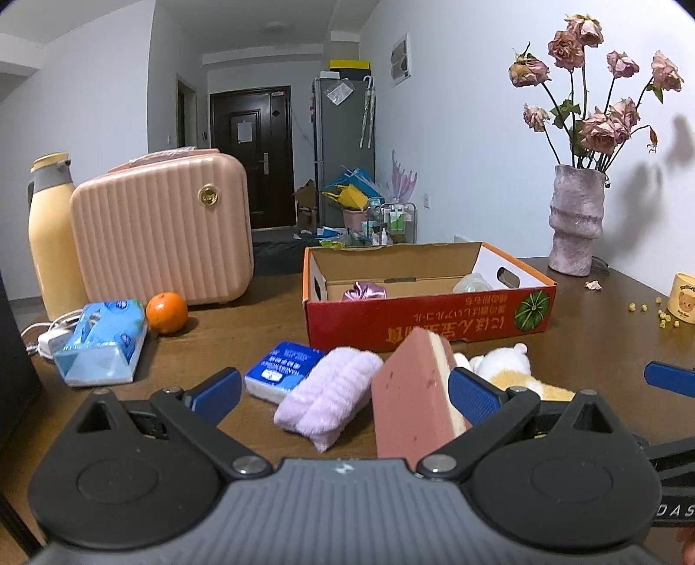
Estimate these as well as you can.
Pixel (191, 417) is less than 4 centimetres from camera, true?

no

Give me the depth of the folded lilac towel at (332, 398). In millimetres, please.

about 249 millimetres

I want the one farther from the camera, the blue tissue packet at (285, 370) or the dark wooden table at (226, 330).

the dark wooden table

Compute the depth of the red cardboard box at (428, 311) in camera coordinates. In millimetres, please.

about 356 millimetres

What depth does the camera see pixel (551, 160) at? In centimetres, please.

about 85.7 centimetres

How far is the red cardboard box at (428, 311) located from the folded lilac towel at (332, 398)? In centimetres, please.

about 16.1 centimetres

